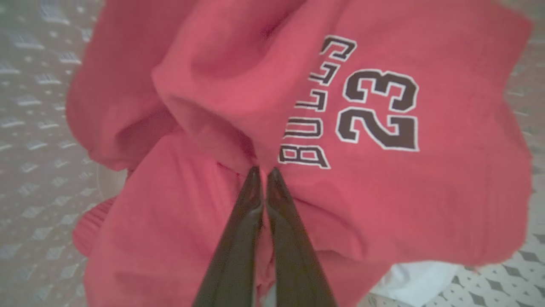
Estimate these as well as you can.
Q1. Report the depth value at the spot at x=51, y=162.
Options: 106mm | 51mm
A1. 106mm

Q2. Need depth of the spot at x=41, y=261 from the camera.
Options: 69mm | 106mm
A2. 106mm

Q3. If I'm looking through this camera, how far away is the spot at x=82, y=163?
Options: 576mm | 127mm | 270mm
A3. 127mm

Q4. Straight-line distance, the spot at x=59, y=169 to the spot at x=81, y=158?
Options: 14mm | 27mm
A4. 14mm

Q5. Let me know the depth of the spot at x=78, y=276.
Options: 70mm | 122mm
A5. 122mm

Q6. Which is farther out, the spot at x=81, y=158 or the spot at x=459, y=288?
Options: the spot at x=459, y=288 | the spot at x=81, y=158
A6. the spot at x=459, y=288

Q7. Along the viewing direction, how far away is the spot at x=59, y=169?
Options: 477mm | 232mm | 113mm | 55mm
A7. 113mm

